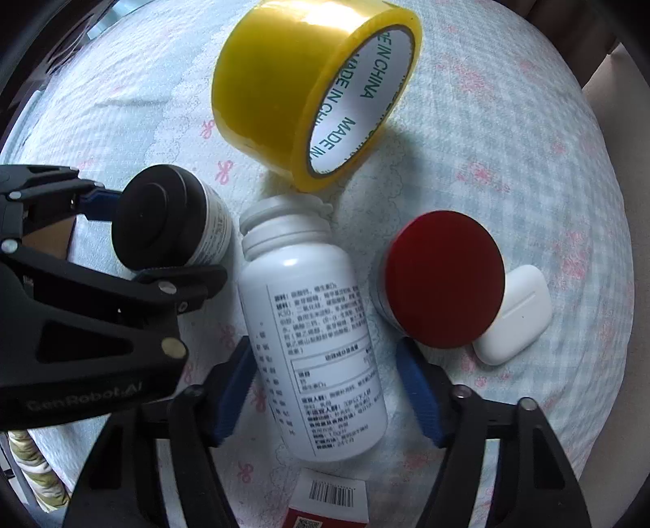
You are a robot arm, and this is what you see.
(1) Is the width of the white pill bottle at x=299, y=290 above 3 inches? Yes or no?
Solution: No
(2) What is the distance between the camera and the white pill bottle at x=299, y=290? Reply in plain English.
Solution: Its depth is about 3 inches.
(3) depth of the yellow tape roll at x=308, y=79
Reply in plain English.
Solution: The yellow tape roll at x=308, y=79 sits about 2 inches away.
